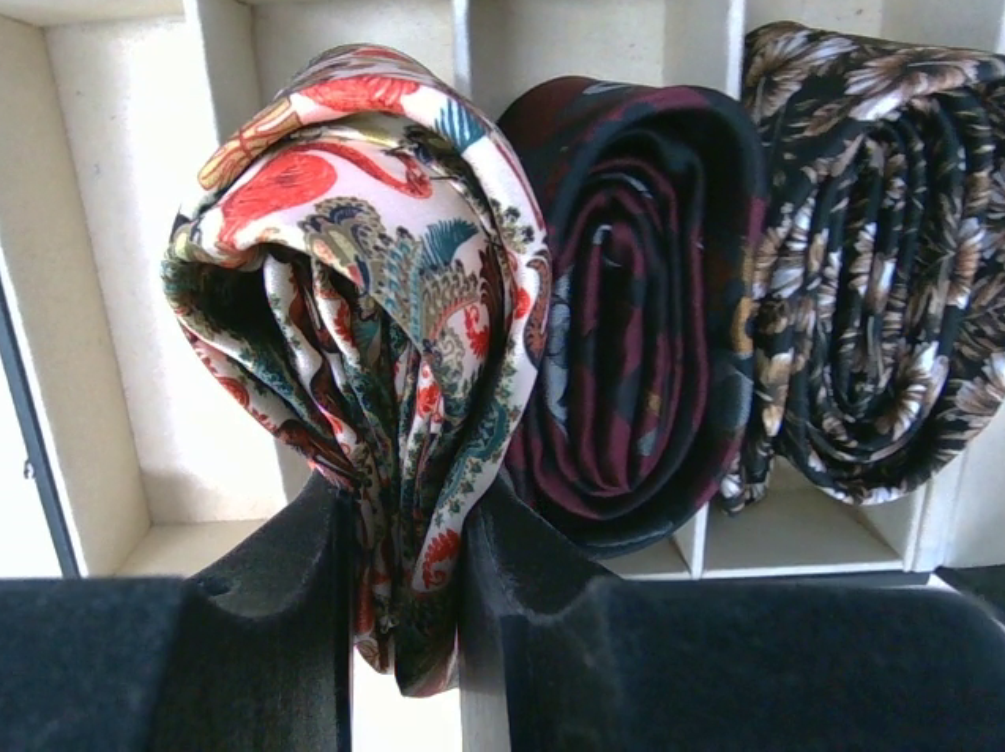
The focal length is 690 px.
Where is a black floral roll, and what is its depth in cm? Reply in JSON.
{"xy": [917, 136], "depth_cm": 15.3}
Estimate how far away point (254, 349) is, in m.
0.099
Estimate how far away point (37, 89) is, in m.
0.183
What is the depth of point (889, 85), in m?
0.129
